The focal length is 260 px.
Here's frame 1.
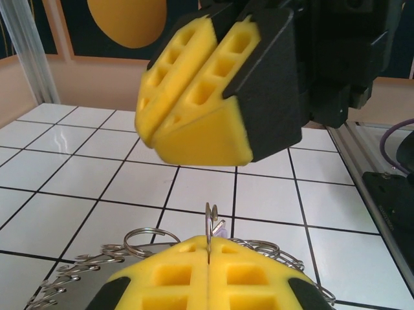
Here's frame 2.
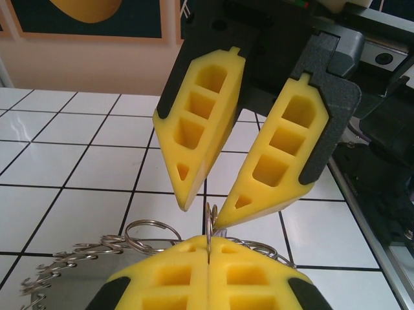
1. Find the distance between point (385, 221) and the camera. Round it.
32 centimeters
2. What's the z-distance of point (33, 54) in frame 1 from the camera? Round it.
62 centimeters
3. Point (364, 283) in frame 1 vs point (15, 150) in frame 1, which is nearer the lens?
point (364, 283) in frame 1
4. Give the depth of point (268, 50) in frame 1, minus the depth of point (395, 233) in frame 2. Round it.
-23 centimeters
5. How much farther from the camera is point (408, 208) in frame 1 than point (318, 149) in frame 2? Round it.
24 centimeters
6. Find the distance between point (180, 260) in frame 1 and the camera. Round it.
7 centimeters
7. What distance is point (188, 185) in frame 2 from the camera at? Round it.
10 centimeters
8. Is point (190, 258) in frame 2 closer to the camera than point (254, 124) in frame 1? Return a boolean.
true
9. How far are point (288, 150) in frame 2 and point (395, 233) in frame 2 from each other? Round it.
31 centimeters
